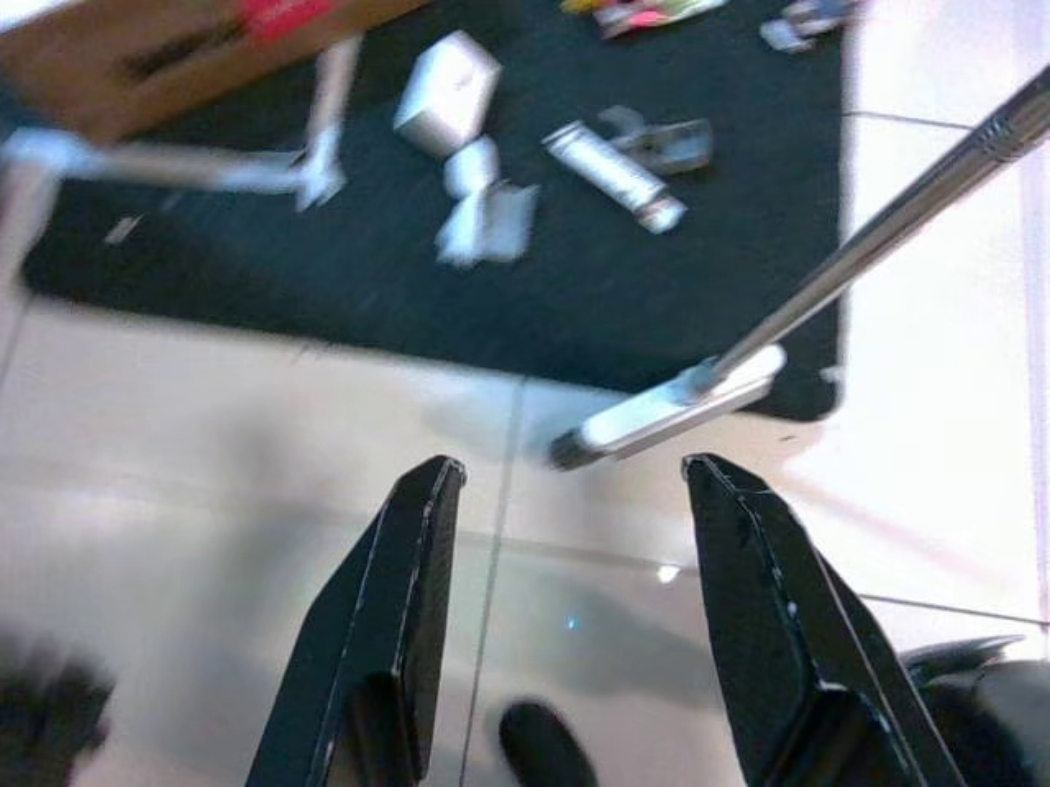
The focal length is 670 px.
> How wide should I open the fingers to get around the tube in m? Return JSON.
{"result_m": 0.048}
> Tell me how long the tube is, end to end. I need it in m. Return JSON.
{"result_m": 0.181}
